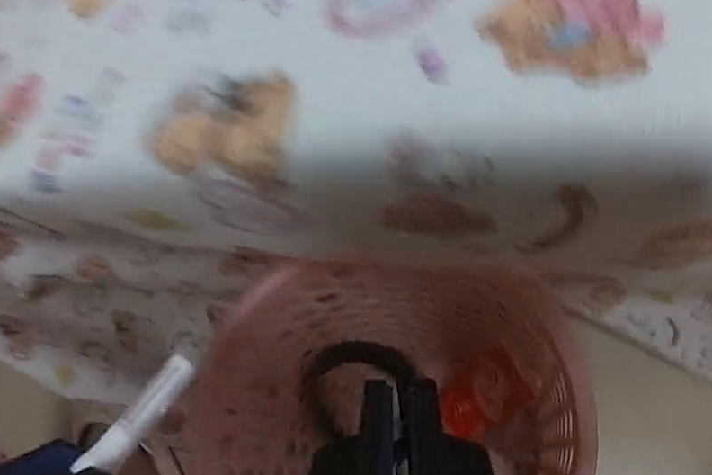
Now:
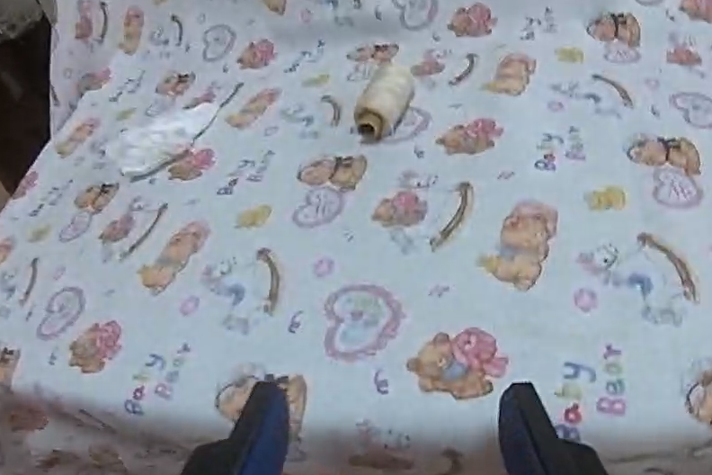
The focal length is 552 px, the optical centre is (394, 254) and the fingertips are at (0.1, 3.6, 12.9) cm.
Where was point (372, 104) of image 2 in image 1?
out of view
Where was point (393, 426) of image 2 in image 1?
[460, 142]
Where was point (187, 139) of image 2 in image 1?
out of view
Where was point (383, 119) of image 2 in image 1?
out of view
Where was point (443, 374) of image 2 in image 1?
[549, 43]
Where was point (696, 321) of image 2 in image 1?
out of view
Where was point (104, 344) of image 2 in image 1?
[19, 105]
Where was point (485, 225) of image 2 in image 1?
out of view
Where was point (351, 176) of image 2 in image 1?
out of view
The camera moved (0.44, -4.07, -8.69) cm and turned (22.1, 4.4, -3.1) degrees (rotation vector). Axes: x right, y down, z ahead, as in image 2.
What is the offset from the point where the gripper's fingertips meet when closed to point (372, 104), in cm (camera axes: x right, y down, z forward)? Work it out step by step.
Match in image 1: out of view, so can't triangulate
Depth by eye ≈ 28.1 cm
Right of the camera ≈ -1.1 cm
Down from the camera ≈ -7.8 cm
From the fingertips = (right, down, depth) - fingertips = (-1.1, -7.8, 28.1) - (0.1, 3.6, 12.9) = (-1.2, -11.4, 15.2) cm
Would closing now pinch that exact spot? no
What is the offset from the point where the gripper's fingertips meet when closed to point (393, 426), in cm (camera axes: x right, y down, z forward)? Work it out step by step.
Match in image 1: (460, 142)
Lens distortion: too large to triangulate
Depth by eye ≈ 18.0 cm
Right of the camera ≈ 0.0 cm
Down from the camera ≈ 5.8 cm
From the fingertips = (right, down, depth) - fingertips = (0.0, 5.8, 18.0) - (0.1, 3.6, 12.9) = (-0.1, 2.2, 5.1) cm
Would closing now pinch that exact spot? no
